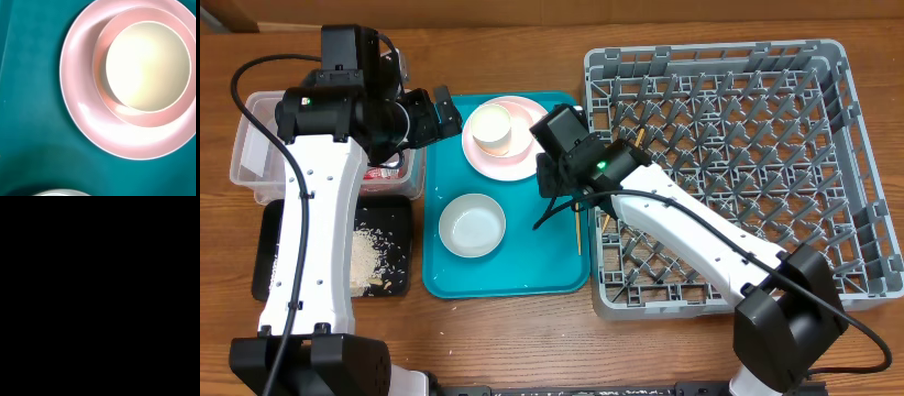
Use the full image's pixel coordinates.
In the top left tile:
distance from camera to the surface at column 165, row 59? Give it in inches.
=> 10.4 in
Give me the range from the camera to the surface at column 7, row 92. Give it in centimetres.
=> 30.5 cm
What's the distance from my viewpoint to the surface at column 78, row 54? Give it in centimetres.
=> 31.8 cm
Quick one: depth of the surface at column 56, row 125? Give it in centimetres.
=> 31.8 cm
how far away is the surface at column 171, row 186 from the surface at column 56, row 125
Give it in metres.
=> 0.161 m
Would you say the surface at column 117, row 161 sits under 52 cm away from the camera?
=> yes
